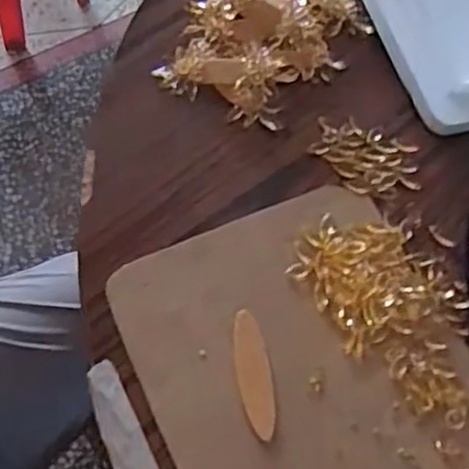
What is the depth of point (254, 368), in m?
0.386
